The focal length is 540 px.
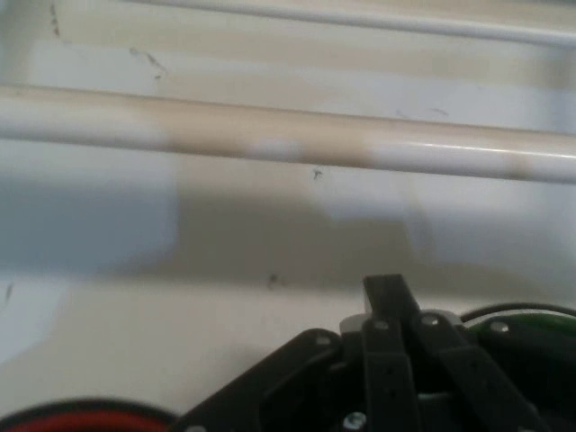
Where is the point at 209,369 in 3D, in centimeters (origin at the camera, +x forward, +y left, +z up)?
(29.6, 4.3, -8.4)

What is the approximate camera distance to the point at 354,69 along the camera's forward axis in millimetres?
376

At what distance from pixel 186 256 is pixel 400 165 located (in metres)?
0.169

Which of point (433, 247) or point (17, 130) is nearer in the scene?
point (17, 130)

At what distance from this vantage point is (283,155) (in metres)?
0.182

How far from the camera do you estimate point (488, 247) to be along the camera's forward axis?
347mm

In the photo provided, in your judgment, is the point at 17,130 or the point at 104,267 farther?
the point at 104,267

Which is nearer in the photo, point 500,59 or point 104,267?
point 104,267

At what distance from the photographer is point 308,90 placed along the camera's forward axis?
368 mm

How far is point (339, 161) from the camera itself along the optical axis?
186 mm

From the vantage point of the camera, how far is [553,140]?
0.196 meters

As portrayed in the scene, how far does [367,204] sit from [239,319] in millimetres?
110

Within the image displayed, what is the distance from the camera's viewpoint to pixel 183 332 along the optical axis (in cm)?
30.2

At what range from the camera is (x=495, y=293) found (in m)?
0.335

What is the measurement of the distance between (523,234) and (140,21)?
28.6cm

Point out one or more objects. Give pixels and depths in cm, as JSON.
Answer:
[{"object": "red bowl", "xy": [80, 418], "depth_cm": 21.1}]

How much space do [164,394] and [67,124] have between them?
6.70 inches

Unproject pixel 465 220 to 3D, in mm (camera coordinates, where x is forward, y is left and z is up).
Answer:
(352, -114, -3)
